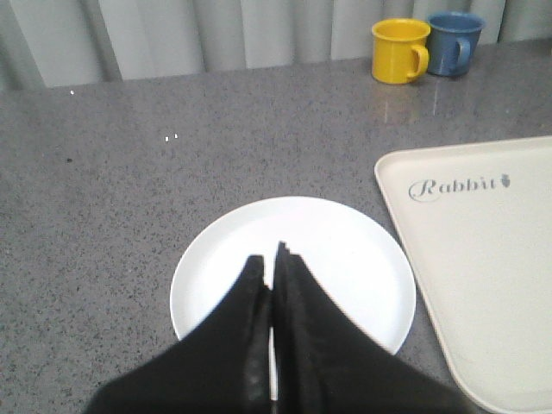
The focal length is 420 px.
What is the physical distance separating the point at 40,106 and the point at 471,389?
641 millimetres

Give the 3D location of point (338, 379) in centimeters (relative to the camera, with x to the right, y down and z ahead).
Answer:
(0.9, 2.8, 6.2)

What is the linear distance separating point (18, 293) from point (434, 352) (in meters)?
0.336

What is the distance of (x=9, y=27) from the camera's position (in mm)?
623

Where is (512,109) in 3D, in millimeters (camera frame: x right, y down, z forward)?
(287, -95, 518)

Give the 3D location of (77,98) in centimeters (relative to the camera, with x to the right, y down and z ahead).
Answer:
(-29.9, -13.4, 63.9)

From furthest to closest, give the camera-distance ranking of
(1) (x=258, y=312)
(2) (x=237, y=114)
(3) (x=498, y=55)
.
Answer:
(3) (x=498, y=55)
(2) (x=237, y=114)
(1) (x=258, y=312)

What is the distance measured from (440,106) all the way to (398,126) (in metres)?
0.072

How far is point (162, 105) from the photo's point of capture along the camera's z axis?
0.601 meters

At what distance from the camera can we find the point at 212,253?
36.9 cm

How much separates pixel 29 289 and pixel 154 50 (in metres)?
0.406

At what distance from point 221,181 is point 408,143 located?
216 millimetres

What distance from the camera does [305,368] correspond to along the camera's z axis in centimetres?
7.0

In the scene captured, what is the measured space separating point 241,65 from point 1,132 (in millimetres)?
353

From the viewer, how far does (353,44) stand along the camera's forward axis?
0.662 meters

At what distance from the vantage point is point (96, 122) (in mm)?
579

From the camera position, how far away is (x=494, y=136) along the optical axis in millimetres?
478

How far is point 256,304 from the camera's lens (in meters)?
0.093

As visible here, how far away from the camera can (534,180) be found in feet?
1.350

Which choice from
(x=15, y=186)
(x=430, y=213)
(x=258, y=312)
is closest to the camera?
(x=258, y=312)

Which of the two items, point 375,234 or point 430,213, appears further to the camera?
point 430,213

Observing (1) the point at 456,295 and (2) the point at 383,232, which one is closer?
(1) the point at 456,295

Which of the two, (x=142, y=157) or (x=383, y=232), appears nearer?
(x=383, y=232)
